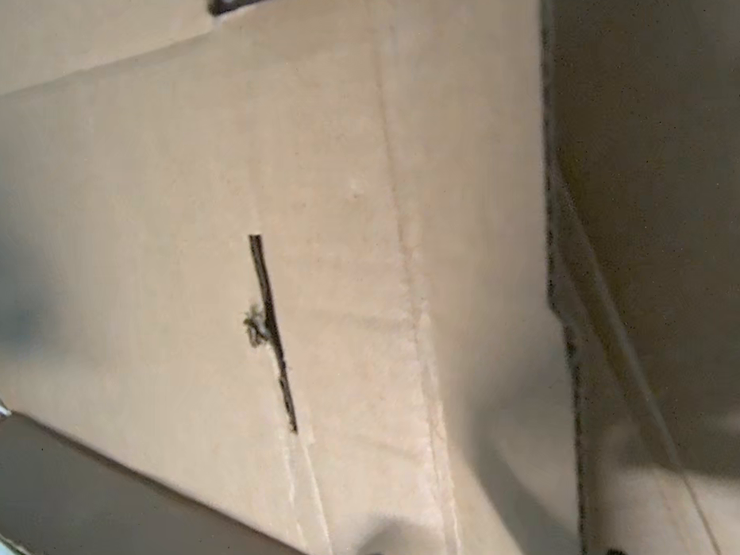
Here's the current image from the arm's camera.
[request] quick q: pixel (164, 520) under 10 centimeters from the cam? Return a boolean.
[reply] false
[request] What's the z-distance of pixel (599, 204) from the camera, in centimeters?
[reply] 9.2 centimeters
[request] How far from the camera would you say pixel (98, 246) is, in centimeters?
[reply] 22.0 centimeters
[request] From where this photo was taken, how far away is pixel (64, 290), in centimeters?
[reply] 25.6 centimeters
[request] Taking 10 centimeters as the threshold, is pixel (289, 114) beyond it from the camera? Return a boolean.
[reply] true
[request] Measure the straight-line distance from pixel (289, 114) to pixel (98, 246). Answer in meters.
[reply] 0.123 meters
